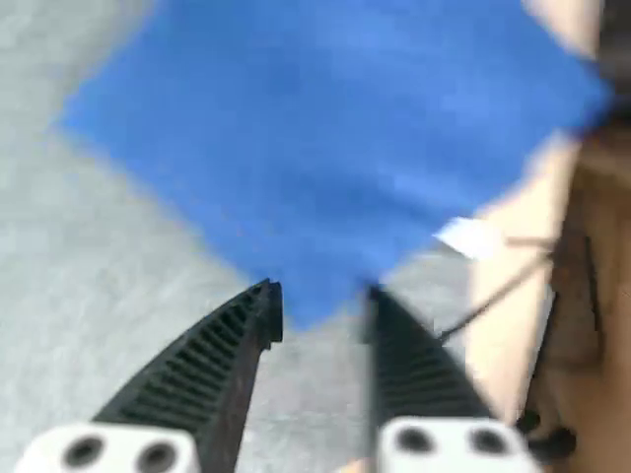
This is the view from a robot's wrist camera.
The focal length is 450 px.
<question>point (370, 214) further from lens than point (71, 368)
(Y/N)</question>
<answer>N</answer>
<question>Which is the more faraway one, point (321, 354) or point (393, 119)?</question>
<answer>Point (321, 354)</answer>
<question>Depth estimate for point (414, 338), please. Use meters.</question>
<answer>About 0.105 meters</answer>
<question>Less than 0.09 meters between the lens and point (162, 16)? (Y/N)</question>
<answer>N</answer>
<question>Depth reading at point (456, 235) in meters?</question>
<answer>About 0.217 meters</answer>
